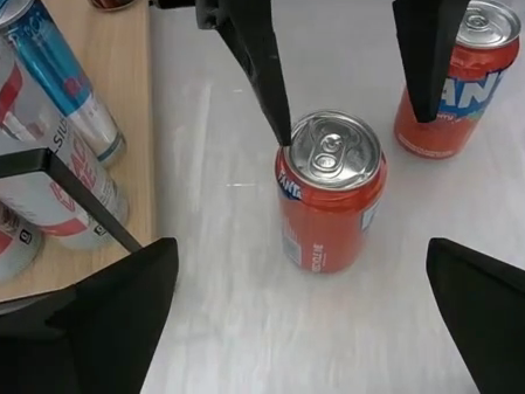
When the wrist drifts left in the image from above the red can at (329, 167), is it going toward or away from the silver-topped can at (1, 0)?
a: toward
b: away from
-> a: toward
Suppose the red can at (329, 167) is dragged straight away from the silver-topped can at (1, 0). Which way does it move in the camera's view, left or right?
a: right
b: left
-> a: right
